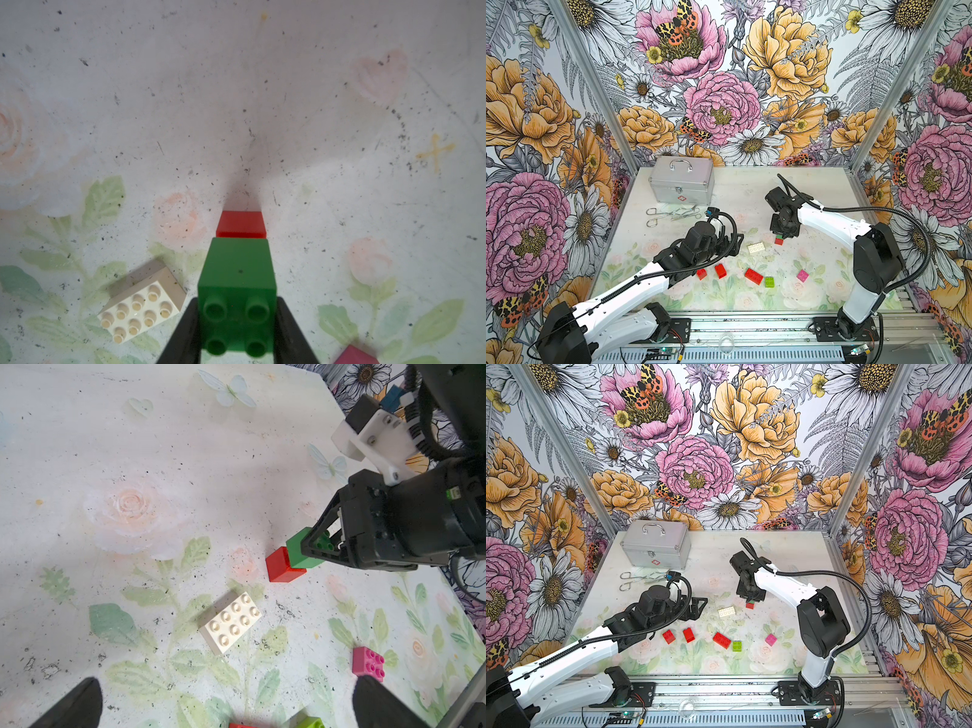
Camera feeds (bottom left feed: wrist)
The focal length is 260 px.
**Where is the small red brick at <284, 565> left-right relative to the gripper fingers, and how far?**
6.4 cm to the right

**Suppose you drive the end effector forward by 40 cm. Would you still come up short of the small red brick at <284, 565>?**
No

